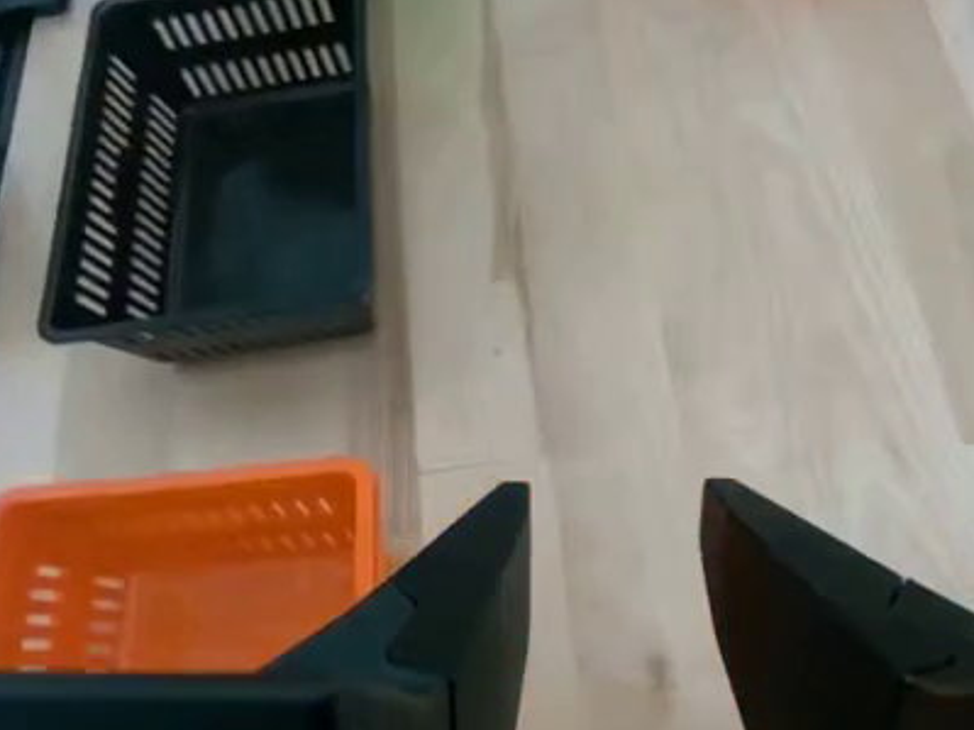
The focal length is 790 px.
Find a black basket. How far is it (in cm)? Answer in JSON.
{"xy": [211, 245], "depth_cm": 32.7}
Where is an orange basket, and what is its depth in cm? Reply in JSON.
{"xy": [174, 574], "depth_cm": 26.7}
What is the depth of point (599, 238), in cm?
30.9
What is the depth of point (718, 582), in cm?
9.8
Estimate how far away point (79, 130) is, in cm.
28.7
